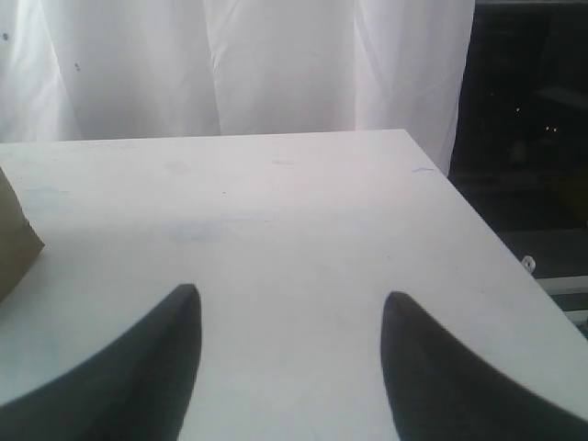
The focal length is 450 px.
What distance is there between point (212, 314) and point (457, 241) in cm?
25.5

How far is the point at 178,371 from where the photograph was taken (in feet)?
0.302

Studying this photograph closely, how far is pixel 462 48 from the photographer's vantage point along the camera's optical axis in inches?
30.95

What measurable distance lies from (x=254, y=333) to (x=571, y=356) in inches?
9.12

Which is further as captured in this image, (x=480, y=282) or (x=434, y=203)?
(x=434, y=203)

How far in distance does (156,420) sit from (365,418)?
0.800ft

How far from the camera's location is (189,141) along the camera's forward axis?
727 mm

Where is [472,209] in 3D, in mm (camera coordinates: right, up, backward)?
(204, -11, -518)

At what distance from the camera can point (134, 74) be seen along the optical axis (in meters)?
0.754

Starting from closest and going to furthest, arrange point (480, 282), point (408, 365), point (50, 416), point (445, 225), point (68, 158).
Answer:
point (50, 416), point (408, 365), point (480, 282), point (445, 225), point (68, 158)

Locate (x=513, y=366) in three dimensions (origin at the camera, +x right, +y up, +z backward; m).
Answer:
(0.155, -0.117, -0.323)

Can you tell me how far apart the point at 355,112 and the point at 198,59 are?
0.293 m

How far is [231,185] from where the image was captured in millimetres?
590

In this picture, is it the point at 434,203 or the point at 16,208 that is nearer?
the point at 16,208

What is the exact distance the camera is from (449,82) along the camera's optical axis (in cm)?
81.8

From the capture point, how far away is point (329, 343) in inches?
13.66

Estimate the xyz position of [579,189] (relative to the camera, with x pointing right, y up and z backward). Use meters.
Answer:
(0.937, 0.034, -1.497)

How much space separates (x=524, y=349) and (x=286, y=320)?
0.179m

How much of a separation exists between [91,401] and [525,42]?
1.513 metres

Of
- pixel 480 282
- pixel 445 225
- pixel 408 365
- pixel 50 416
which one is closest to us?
pixel 50 416

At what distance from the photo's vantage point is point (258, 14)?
2.414ft

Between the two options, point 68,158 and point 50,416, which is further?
point 68,158

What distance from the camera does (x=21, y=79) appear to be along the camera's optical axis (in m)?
0.738
